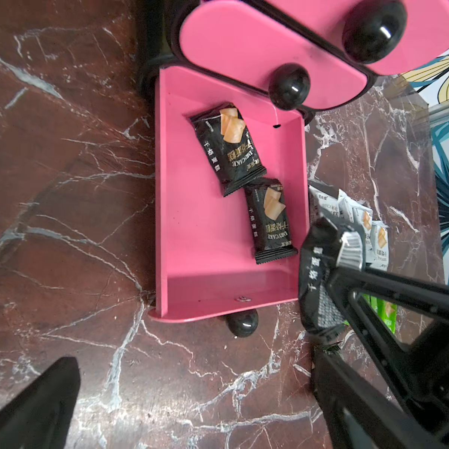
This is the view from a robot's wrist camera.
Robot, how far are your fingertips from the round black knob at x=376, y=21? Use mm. 185 millimeters
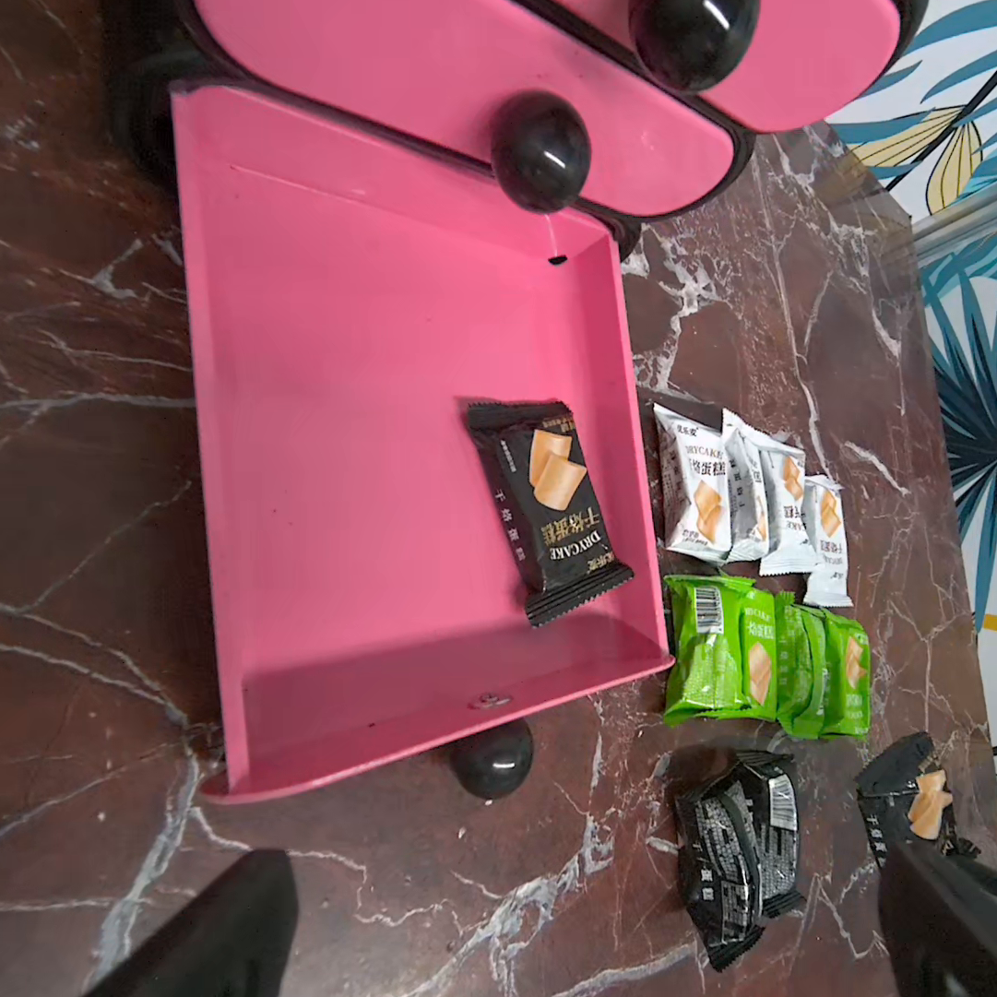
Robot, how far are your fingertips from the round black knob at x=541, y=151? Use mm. 172 millimeters
